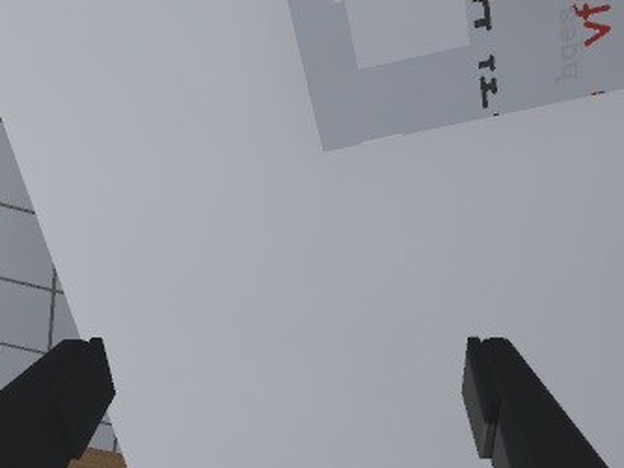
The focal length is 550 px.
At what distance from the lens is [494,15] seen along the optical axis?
172mm

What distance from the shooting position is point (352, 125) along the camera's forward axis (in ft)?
0.621

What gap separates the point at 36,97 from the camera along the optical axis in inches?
7.92

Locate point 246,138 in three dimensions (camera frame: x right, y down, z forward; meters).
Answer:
(-0.023, -0.034, 0.203)

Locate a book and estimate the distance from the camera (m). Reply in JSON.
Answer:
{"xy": [501, 28], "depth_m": 0.174}

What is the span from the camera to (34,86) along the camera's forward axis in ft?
0.655

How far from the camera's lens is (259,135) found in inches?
7.96

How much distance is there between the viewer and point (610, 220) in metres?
0.208

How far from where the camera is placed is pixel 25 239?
0.225 m

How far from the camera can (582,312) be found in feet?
0.738
